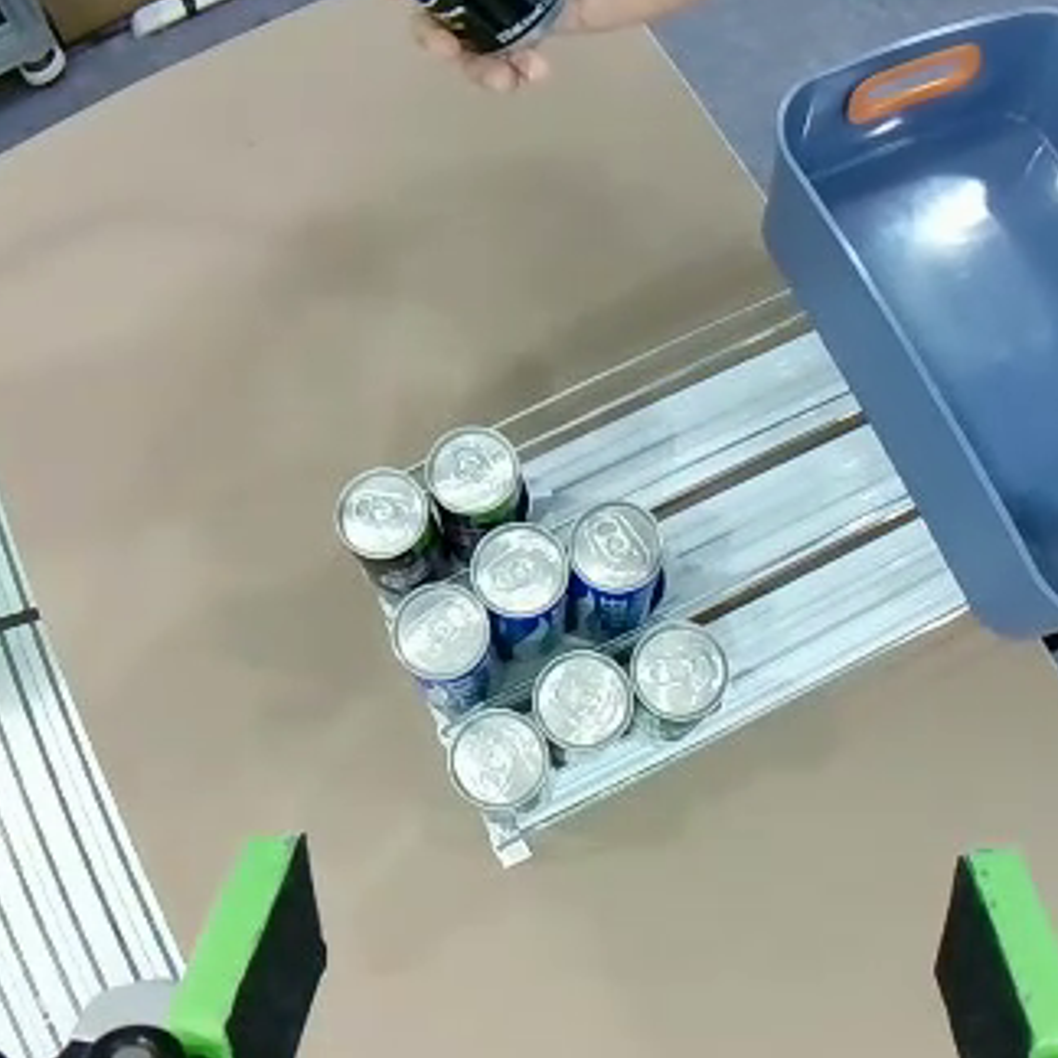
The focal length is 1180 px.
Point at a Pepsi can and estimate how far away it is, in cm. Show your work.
Location: (517, 573)
Endpoints: (475, 591), (566, 591)
Span in the image = 566 - 475 = 91 px
True span ≈ 4.7 cm
Distance = focal length × true span / span in the image = 1180 × 4.7 / 91 = 60.9 cm
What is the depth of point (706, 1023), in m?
0.686
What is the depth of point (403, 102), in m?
0.859
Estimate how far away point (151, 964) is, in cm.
80.9
